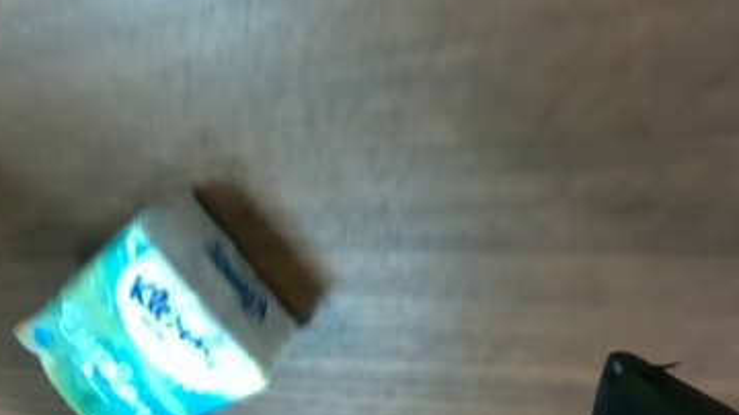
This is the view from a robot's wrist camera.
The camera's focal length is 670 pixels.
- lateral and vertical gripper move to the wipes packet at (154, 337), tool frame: Left 3.0 cm, down 4.2 cm
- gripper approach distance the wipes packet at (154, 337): 5.7 cm
